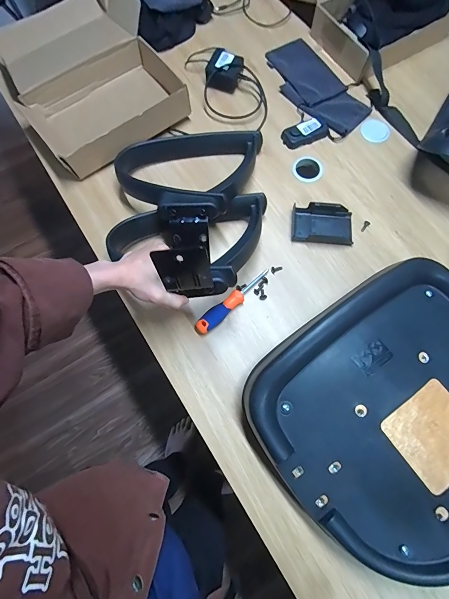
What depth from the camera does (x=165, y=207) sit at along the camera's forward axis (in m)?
0.589

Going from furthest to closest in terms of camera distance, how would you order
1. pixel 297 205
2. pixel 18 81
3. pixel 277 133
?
pixel 18 81 → pixel 277 133 → pixel 297 205

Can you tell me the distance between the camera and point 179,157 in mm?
739

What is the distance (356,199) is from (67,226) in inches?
57.77

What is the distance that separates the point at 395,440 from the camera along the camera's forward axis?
481 mm

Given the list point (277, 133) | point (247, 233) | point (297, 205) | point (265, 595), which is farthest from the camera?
point (265, 595)

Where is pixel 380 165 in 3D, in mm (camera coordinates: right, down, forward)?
(365, -311, 742)

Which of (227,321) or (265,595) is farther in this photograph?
(265,595)

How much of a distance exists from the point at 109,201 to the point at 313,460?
2.144 ft

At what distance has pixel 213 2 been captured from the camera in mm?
905

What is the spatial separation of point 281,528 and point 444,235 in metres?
0.668

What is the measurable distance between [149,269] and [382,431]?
0.435 m

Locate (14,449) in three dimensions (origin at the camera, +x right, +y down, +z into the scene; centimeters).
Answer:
(-83.5, 59.5, 126.9)

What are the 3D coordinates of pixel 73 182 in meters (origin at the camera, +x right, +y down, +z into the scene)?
(-0.340, -0.261, 0.724)

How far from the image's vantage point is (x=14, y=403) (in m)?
1.323

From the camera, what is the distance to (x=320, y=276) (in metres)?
0.651

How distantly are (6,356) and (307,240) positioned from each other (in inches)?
21.64

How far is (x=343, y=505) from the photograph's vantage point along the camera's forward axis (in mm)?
467

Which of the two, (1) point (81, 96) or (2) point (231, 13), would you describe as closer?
(1) point (81, 96)

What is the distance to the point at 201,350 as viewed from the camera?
0.608 metres

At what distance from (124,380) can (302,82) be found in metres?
1.219

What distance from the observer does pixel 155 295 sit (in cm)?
48.0

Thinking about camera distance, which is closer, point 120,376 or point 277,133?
point 277,133
